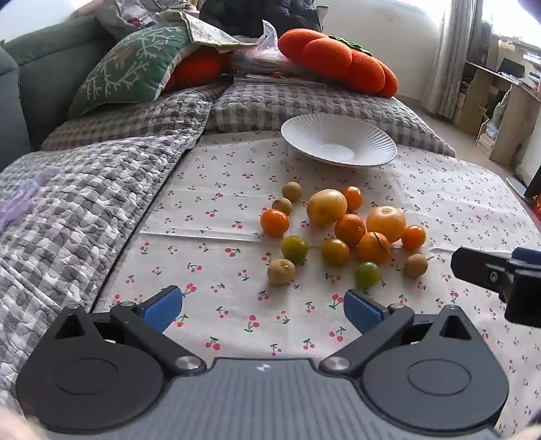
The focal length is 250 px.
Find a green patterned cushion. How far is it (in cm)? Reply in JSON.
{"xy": [131, 67], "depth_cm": 43.7}
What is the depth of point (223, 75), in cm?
72.9
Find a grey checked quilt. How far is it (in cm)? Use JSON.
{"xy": [101, 175], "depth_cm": 30.2}
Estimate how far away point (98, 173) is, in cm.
30.6
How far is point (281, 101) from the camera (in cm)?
49.0
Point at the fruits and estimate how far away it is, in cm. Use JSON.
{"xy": [342, 230], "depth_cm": 28.0}
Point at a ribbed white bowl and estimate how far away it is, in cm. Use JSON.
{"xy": [338, 140], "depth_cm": 46.3}
